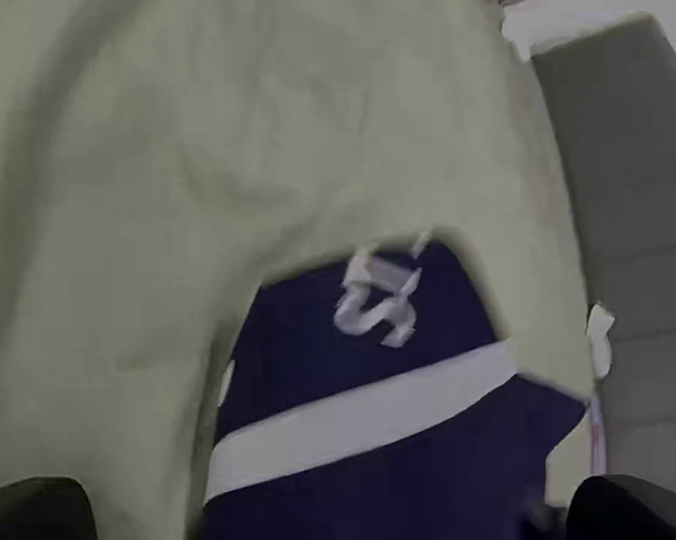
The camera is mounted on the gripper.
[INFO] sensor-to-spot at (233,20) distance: 0.156 m.
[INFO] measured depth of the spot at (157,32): 0.125 m.
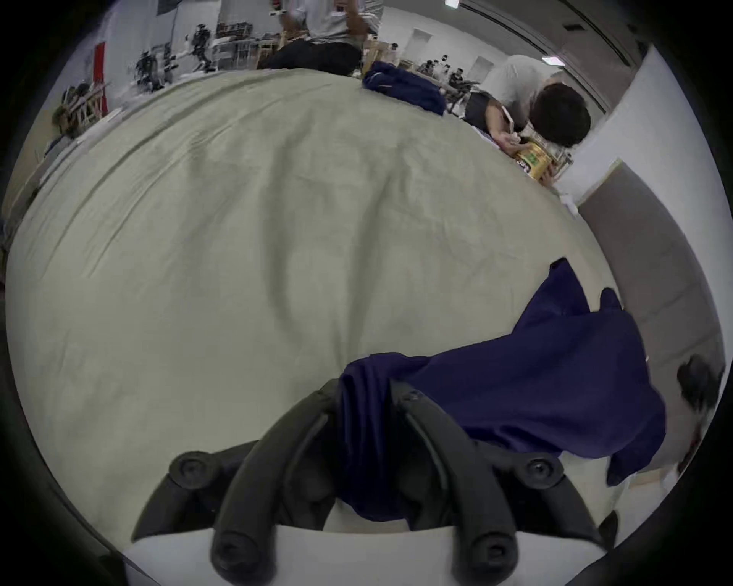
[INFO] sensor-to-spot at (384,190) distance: 0.200 m.
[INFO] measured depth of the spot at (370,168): 0.214 m.
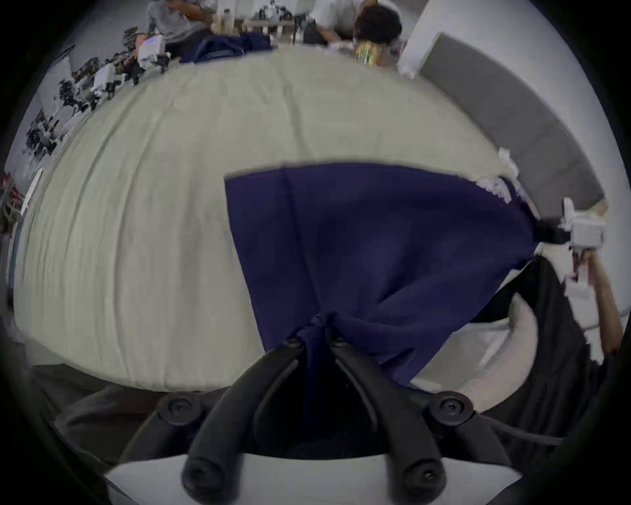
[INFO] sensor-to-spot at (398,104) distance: 0.308 m.
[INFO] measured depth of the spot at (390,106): 0.299 m.
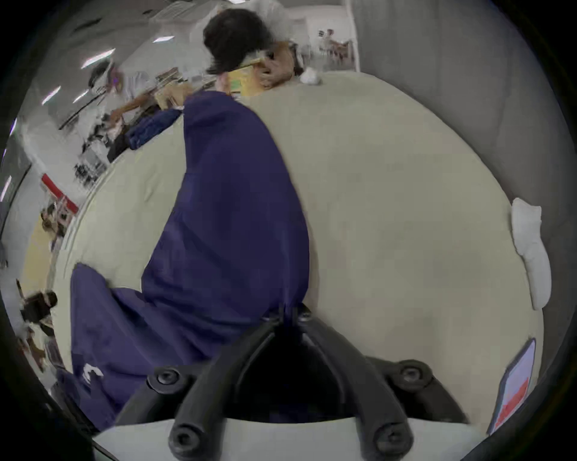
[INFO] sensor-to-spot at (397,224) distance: 0.114 m.
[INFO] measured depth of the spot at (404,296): 0.090 m.
